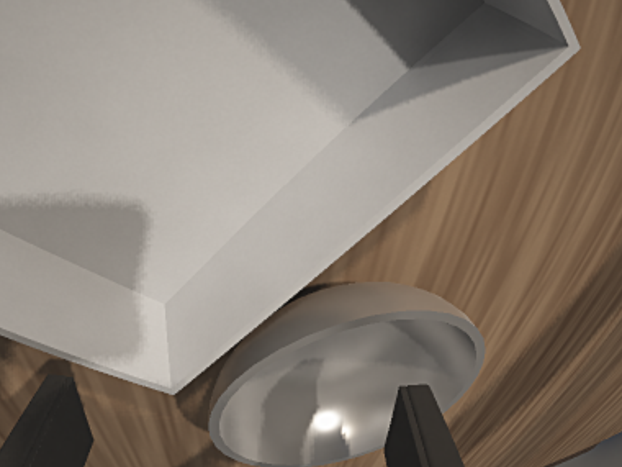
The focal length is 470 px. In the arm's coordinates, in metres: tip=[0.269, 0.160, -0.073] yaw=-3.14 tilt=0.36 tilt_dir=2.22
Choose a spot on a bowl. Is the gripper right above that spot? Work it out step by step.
Bowl: at (339, 372)
Spot straight below the gripper: (228, 392)
Gap right in the picture ≈ 0.040 m
Gap up in the picture ≈ -0.035 m (as if seen from straight overhead; perspective puts the point's pixel above the landing spot)
Picture right, in the arm's axes = (cos(yaw), sin(yaw)) = (cos(-3.14), sin(-3.14)) = (-1.000, -0.002)
Picture up, in the arm's axes = (-sin(yaw), cos(yaw)) = (0.002, -1.000)
Move = gap right × picture right + gap up × picture up = 0.040 × (-1.000, -0.002) + (-0.035) × (0.002, -1.000) = (-0.040, 0.035) m
Target = tip + move = (0.269, 0.160) + (-0.040, 0.035) = (0.229, 0.195) m
Length of the move = √((-0.040)² + 0.035²) = 0.053 m
Lined up (within 0.02 m)? 0.053 ≥ 0.02, so no
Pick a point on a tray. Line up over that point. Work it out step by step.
Tray: at (149, 68)
Spot straight below the gripper: (228, 392)
Gap right in the picture ≈ -0.008 m
Gap up in the picture ≈ 0.076 m
Picture right, in the arm's axes = (cos(yaw), sin(yaw)) = (cos(-3.14), sin(-3.14)) = (-1.000, -0.002)
Picture up, in the arm's axes = (-sin(yaw), cos(yaw)) = (0.002, -1.000)
Move = gap right × picture right + gap up × picture up = -0.008 × (-1.000, -0.002) + 0.076 × (0.002, -1.000) = (0.008, -0.076) m
Target = tip + move = (0.269, 0.160) + (0.008, -0.076) = (0.277, 0.084) m
Length of the move = √(0.008² + (-0.076)²) = 0.076 m
Lined up before moving (within 0.02 m)? 0.076 ≥ 0.02, so no
